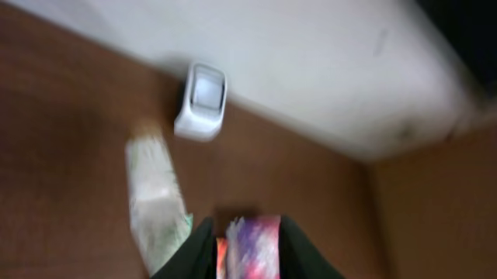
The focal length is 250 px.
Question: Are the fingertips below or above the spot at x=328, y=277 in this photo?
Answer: above

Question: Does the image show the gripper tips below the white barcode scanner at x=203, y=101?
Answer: yes

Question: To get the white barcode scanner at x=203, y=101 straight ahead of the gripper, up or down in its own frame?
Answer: down

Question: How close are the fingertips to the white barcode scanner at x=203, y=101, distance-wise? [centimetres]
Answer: ~43.8 cm

